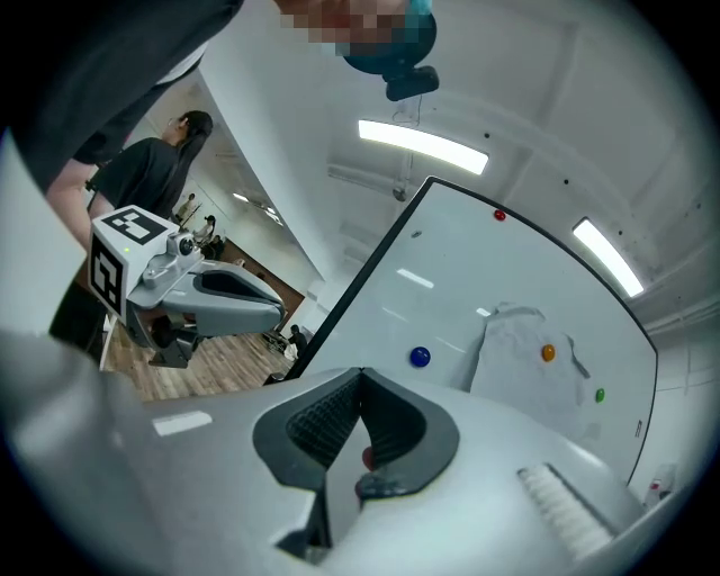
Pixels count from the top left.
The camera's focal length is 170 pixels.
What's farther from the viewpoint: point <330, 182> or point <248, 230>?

point <248, 230>

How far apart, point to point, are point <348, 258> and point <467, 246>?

roughly 497 cm

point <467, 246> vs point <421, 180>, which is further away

point <421, 180>

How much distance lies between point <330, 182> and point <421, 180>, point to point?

roughly 185 cm

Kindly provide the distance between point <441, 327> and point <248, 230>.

roughly 584 cm

